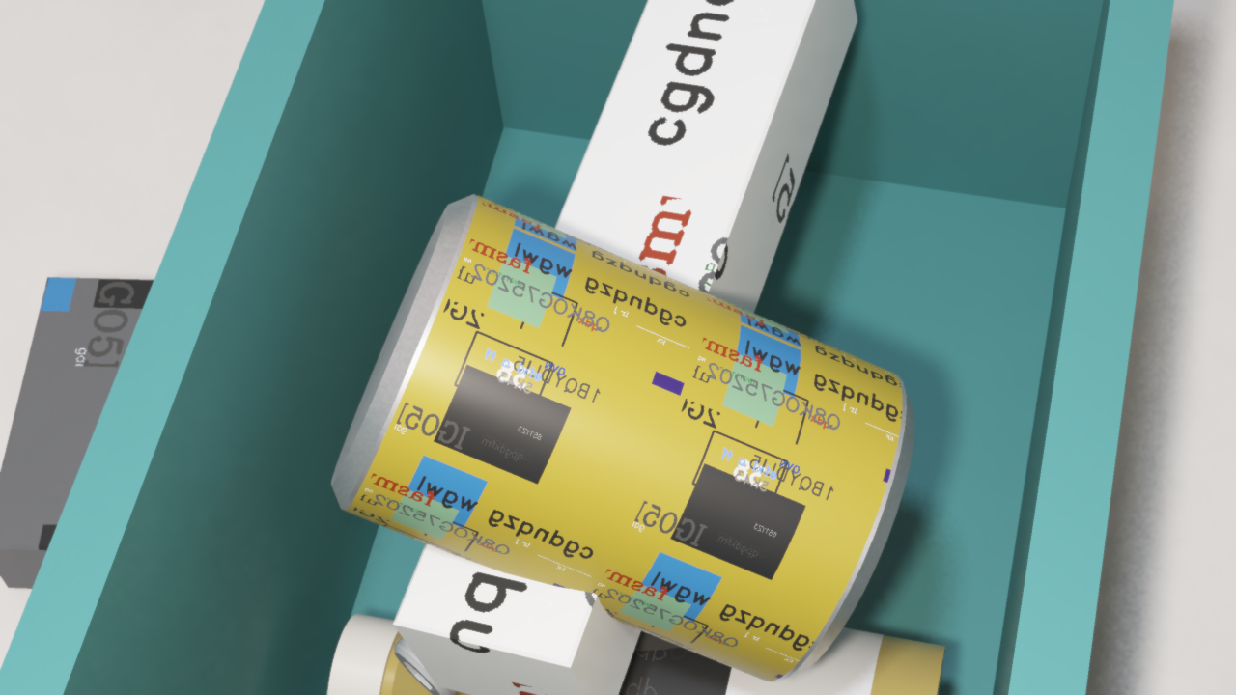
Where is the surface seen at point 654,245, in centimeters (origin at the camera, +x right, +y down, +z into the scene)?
(0.8, -2.4, 52.4)

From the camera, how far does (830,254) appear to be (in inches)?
26.34

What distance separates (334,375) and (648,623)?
0.404 ft

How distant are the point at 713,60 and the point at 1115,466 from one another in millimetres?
174

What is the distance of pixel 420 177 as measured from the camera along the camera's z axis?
616mm

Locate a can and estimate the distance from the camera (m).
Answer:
[629,442], 0.462 m

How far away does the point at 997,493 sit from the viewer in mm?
624

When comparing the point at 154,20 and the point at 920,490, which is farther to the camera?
the point at 154,20

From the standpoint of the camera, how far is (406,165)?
1.969 ft

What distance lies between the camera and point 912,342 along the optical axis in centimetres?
65.1

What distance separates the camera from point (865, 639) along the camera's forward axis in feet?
1.78

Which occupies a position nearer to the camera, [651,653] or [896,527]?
[651,653]

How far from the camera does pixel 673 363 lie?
468 millimetres

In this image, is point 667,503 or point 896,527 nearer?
point 667,503

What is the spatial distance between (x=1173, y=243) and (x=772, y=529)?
24.9 centimetres

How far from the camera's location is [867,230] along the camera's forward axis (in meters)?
0.67

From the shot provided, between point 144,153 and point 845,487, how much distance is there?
321mm

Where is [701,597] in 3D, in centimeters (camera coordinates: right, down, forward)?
(1.7, 5.2, 47.4)
